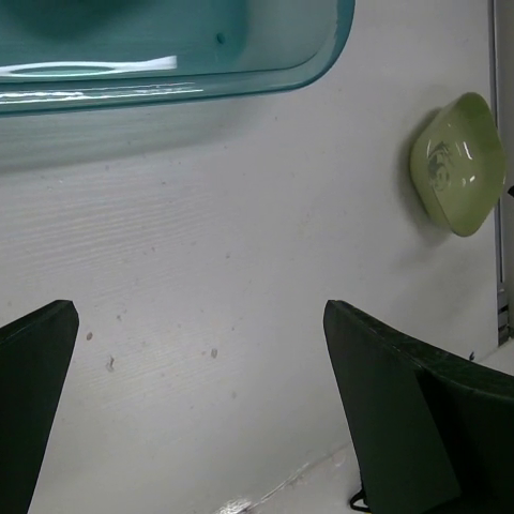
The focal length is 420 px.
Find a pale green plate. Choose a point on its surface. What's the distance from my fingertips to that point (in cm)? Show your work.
Where the fingertips would meet: at (198, 308), depth ≈ 14.9 cm
Pale green plate: at (458, 163), depth ≈ 51.2 cm
Ahead = object depth - fingertip depth = 51.2 - 14.9 = 36.3 cm
Right of the fingertips ≈ 30.7 cm
Down from the fingertips ≈ -13.9 cm
Straight-line distance = √(ahead² + right² + down²) = √(36.3² + 30.7² + (-13.9)²) = 49.5 cm
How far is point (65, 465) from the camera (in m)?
0.300
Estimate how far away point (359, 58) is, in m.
0.416
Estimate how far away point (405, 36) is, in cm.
45.0
